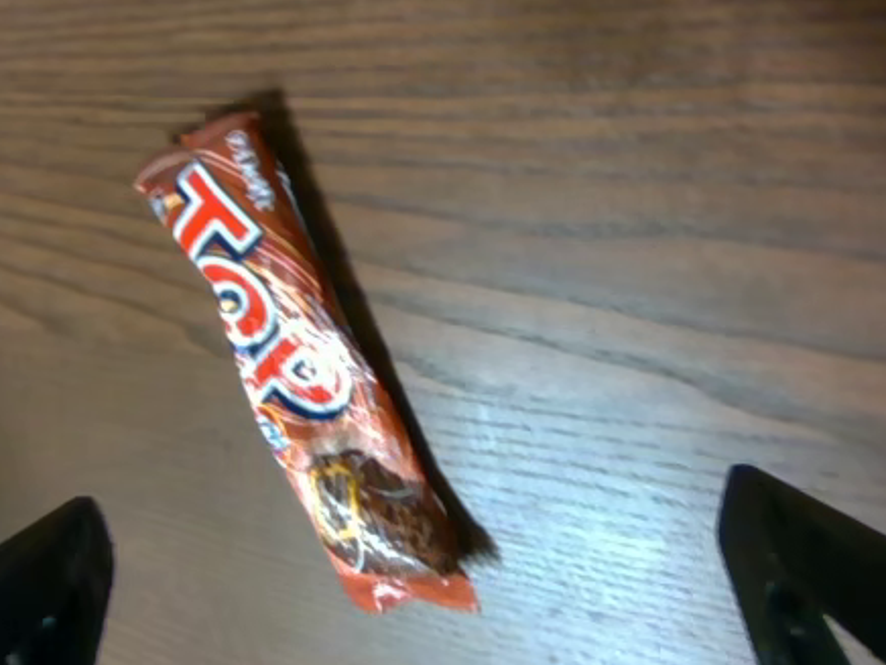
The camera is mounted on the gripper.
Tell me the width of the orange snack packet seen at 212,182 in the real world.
Somewhere near 4.0cm.
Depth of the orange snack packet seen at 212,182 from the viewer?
About 20.0cm.
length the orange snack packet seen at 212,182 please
About 16.7cm, I think.
